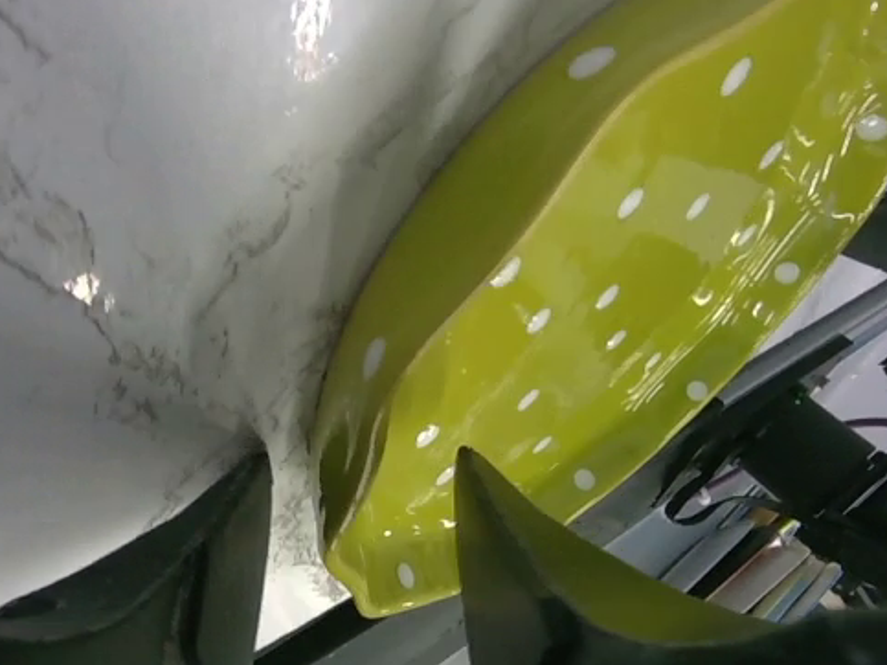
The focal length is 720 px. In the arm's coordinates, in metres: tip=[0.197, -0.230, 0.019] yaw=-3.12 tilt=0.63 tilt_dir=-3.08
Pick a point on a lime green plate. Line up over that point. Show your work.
Lime green plate: at (656, 195)
Where the gripper would land: (358, 467)
Error right in the picture ≈ 0.085 m
Error up in the picture ≈ 0.030 m
Picture right, in the arm's axes = (cos(yaw), sin(yaw)) = (cos(-3.12), sin(-3.12)) = (-1.000, -0.022)
Picture up, in the arm's axes = (-sin(yaw), cos(yaw)) = (0.022, -1.000)
Move = error right × picture right + error up × picture up = 0.085 × (-1.000, -0.022) + 0.030 × (0.022, -1.000) = (-0.084, -0.032) m
Target = tip + move = (0.197, -0.230) + (-0.084, -0.032) = (0.113, -0.262) m
Length of the move = √((-0.084)² + (-0.032)²) = 0.090 m
Lined up before the move (within 0.02 m)? 0.090 ≥ 0.02, so no
